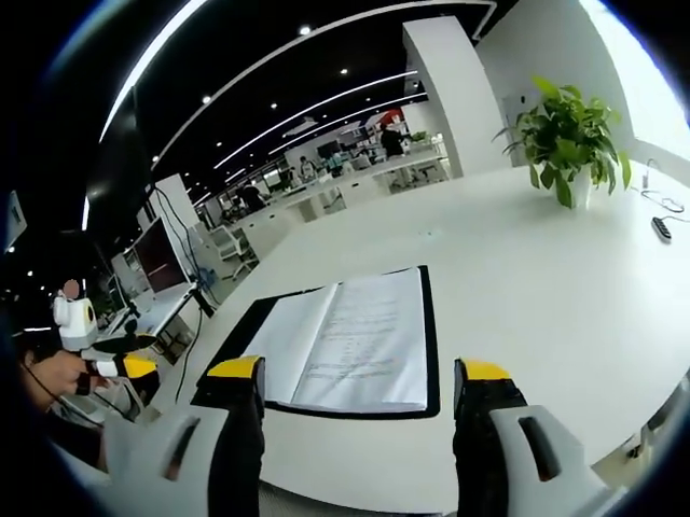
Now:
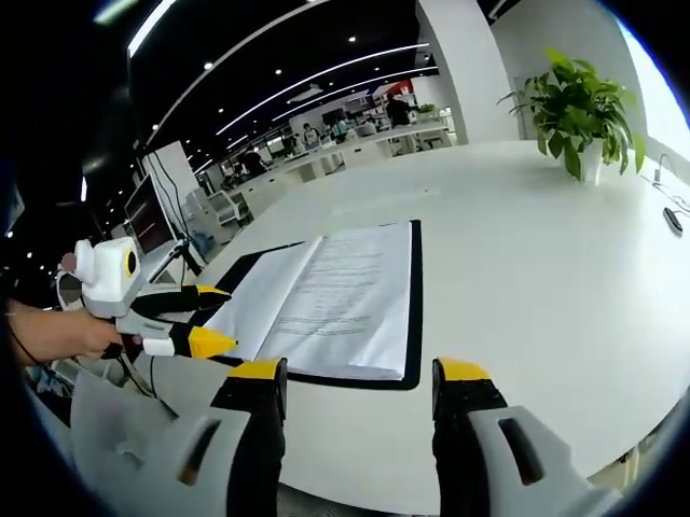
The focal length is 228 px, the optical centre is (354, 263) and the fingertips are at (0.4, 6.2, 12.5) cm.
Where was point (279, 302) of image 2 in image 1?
[307, 349]
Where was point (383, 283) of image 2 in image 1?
[401, 329]
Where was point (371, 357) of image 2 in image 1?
[400, 394]
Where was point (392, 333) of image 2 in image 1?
[415, 372]
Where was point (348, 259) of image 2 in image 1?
[367, 307]
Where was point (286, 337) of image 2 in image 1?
[319, 381]
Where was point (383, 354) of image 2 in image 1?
[410, 391]
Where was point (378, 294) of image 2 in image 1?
[399, 339]
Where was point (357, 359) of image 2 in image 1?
[388, 396]
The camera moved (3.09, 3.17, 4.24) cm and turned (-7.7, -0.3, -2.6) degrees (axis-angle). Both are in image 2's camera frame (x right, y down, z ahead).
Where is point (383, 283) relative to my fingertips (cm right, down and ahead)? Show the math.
Same point in image 1: (401, 329)
Lens distortion: too large to triangulate
Depth by eye ≈ 29.2 cm
Right of the camera = (x - centre x) · depth / focal length = (383 - 354) · 29.2 / 228 = 3.7 cm
Down from the camera = (y - centre y) · depth / focal length = (283 - 263) · 29.2 / 228 = 2.6 cm
Offset = (right, down, depth) - fingertips = (3.7, 2.6, 29.2) - (0.4, 6.2, 12.5) = (3.3, -3.6, 16.7) cm
If I closed now, would that point be between the fingertips? no
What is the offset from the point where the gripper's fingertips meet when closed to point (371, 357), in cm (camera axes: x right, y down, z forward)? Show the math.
Same point in image 1: (400, 394)
Lens distortion: too large to triangulate
Depth by eye ≈ 20.2 cm
Right of the camera ≈ 1.6 cm
Down from the camera ≈ 8.8 cm
Offset = (right, down, depth) - fingertips = (1.6, 8.8, 20.2) - (0.4, 6.2, 12.5) = (1.2, 2.6, 7.7) cm
If I closed now, would that point be between the fingertips? no
